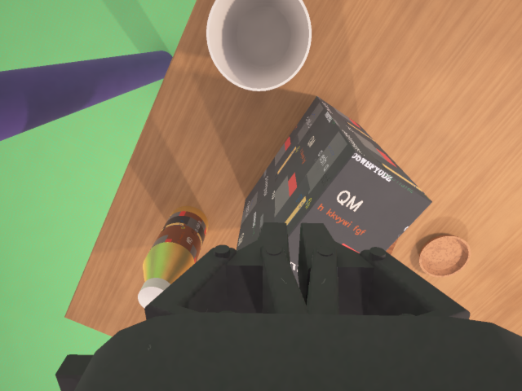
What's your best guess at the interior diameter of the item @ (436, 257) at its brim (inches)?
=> 2.3
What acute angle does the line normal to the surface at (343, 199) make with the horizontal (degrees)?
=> 90
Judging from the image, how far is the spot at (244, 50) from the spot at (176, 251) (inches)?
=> 8.6
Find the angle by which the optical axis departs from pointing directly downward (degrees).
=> 25
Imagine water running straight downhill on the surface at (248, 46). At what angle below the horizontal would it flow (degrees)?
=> 0
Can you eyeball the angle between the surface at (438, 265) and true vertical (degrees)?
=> 88
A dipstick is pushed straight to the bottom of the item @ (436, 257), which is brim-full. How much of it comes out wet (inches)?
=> 0.3
